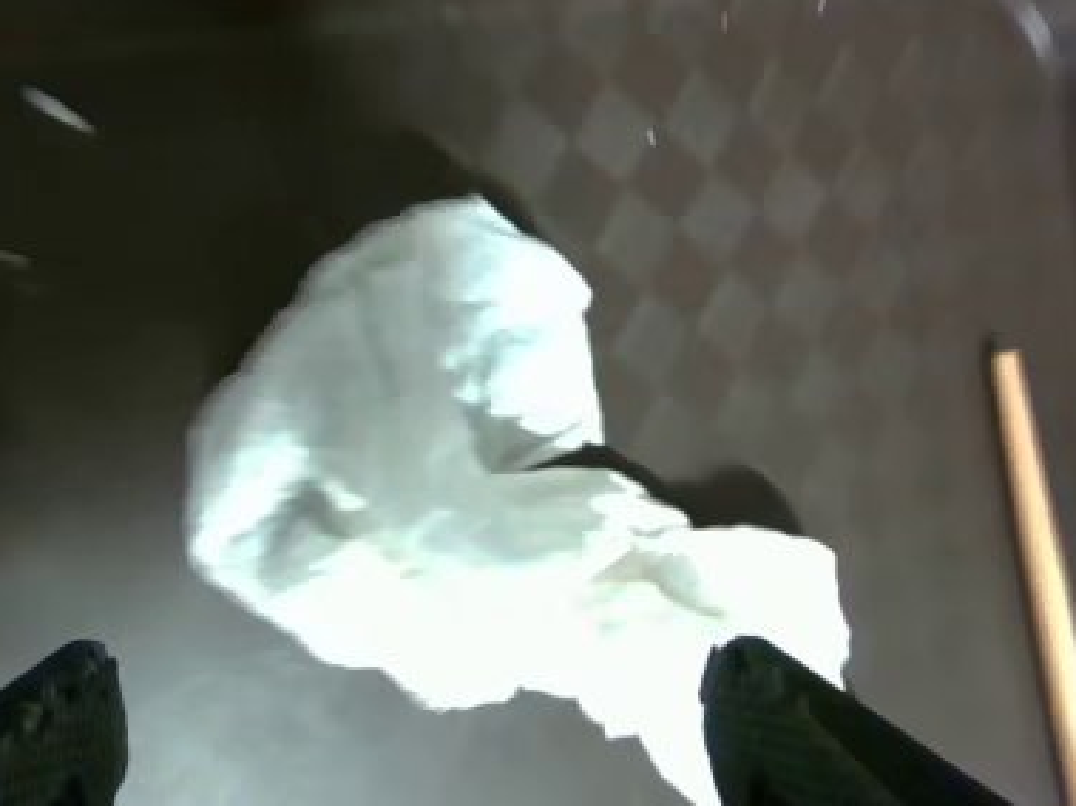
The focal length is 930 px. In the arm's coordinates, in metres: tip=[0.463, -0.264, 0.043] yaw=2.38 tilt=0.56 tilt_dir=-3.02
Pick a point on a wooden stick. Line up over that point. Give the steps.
Wooden stick: pixel (1040, 546)
Spot straight below the gripper: (310, 602)
Gap right in the picture ≈ 0.165 m
Gap up in the picture ≈ -0.007 m (measured in the arm's xy plane; from this camera angle, the point appears above the landing spot)
Picture right, in the arm's axes = (cos(yaw), sin(yaw)) = (cos(2.38), sin(2.38)) = (-0.724, 0.690)
Picture up, in the arm's axes = (-sin(yaw), cos(yaw)) = (-0.690, -0.724)
Move = gap right · picture right + gap up · picture up = 0.165 · (-0.724, 0.690) + (-0.007) · (-0.690, -0.724) = (-0.115, 0.119) m
Goal = tip + move = (0.463, -0.264) + (-0.115, 0.119) = (0.348, -0.145) m
Length of the move = √((-0.115)² + 0.119²) = 0.165 m
Lined up before moving (within 0.02 m)? 0.165 ≥ 0.02, so no
